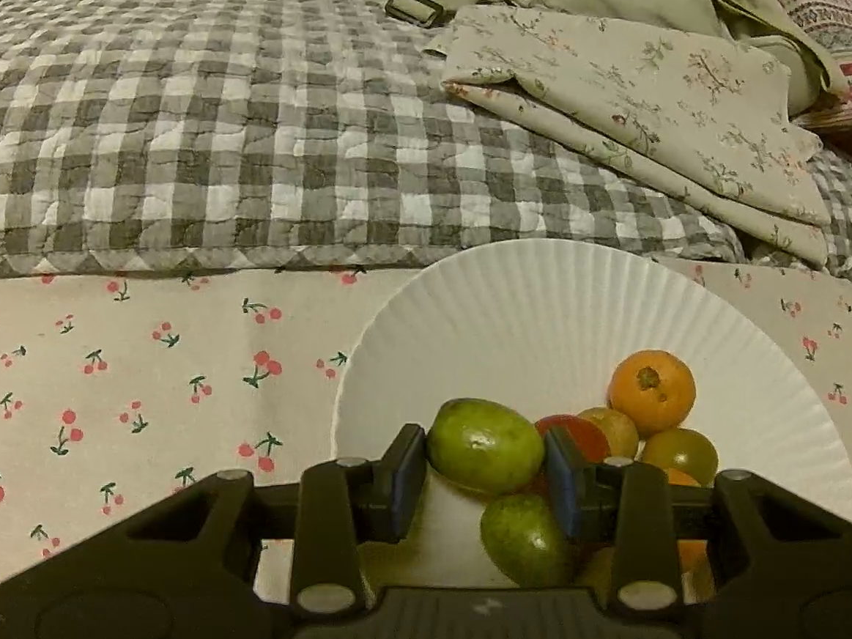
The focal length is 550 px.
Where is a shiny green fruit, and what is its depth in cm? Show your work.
Position in the image: (483, 444)
Endpoints: (468, 490), (502, 404)
Size in the image = sqrt((502 - 468)**2 + (490 - 404)**2) = 92 px
Actual size ~ 2.8 cm
Distance = focal length * actual size / size in the image = 550 * 2.8 / 92 = 16.7 cm
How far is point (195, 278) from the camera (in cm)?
22.5
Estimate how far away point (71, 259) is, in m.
0.200
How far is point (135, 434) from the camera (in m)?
0.169
